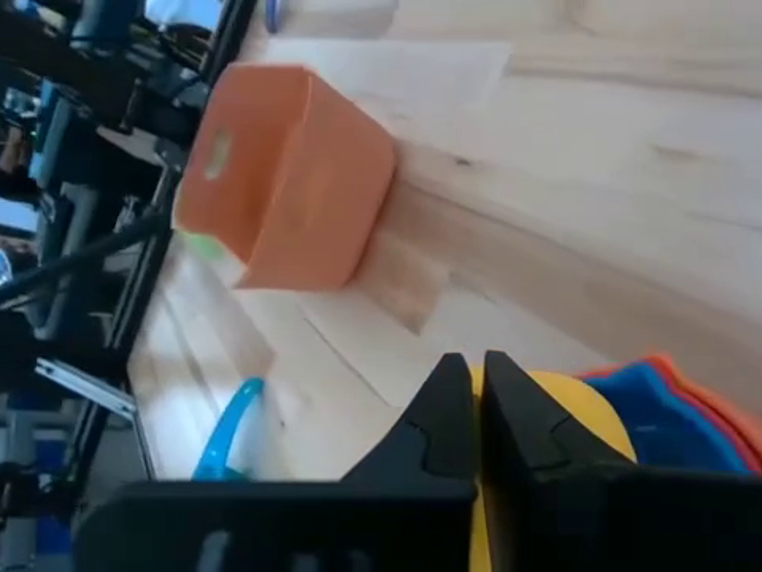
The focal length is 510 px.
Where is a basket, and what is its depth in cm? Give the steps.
Location: (294, 199)
Opposite edges: (244, 286), (325, 81)
Size in the image = √((325 − 244)² + (286 − 81)²) = 220 px
Real size ≈ 13.1 cm
Depth = focal length × real size / size in the image = 510 × 13.1 / 220 = 30.4 cm
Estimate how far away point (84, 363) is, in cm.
73.8
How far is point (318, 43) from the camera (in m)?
0.507
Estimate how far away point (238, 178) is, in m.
0.474
